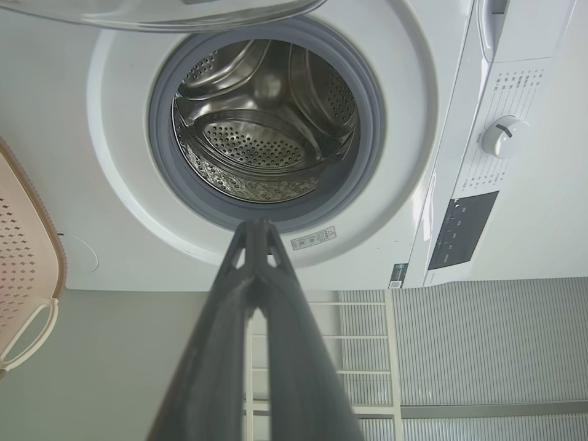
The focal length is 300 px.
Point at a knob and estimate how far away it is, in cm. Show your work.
Location: (502, 141)
Opposite edges: (496, 156), (514, 117)
Apparent size = sqrt((514 - 496)^2 + (156 - 117)^2) = 43 px
Actual size: about 5.7 cm
Depth = focal length * actual size / apparent size = 300 * 5.7 / 43 = 39.8 cm
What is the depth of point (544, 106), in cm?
40.2
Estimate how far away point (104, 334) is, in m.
0.832
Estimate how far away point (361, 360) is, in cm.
174.1
